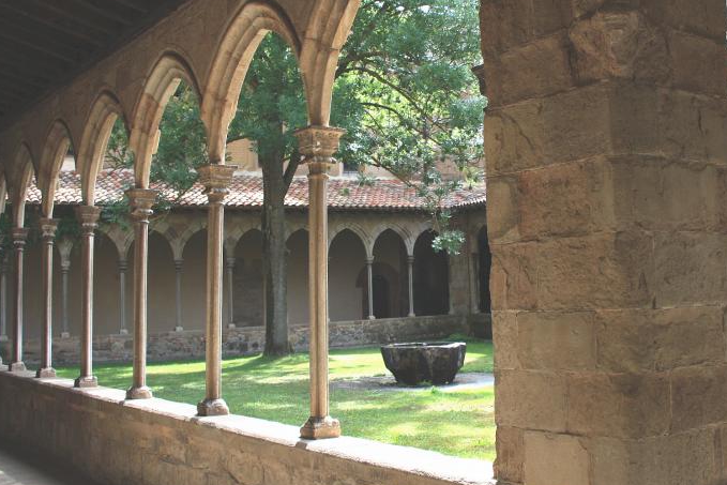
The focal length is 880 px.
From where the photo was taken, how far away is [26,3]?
651 centimetres

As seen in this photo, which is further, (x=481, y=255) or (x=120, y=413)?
(x=481, y=255)

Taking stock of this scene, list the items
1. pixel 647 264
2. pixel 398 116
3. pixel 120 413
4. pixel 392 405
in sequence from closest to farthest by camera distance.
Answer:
pixel 647 264 → pixel 120 413 → pixel 392 405 → pixel 398 116

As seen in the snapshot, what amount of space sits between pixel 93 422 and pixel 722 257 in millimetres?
5392

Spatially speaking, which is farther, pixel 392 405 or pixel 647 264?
pixel 392 405

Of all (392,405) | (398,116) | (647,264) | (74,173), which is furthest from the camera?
(74,173)

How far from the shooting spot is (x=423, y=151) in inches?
567

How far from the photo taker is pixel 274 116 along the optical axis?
1332 cm

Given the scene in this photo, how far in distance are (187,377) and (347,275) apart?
9.51 metres

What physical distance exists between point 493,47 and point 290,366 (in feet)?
37.6

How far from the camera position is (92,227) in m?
8.17

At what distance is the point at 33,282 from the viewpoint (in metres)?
19.9

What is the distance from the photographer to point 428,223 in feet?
70.4

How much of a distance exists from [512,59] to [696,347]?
1.15m

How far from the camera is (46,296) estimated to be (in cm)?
935

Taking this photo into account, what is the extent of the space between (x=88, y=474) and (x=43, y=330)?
286cm

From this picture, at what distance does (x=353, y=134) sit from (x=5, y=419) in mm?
6591

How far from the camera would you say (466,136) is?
13.3 m

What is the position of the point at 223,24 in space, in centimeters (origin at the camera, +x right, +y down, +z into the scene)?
(-87, -136, 550)

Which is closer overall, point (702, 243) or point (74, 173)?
point (702, 243)

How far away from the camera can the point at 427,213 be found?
68.6 feet

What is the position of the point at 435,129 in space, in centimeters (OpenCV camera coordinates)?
(117, -186, 1428)

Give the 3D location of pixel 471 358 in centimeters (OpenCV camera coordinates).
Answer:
(187, 199, 1524)
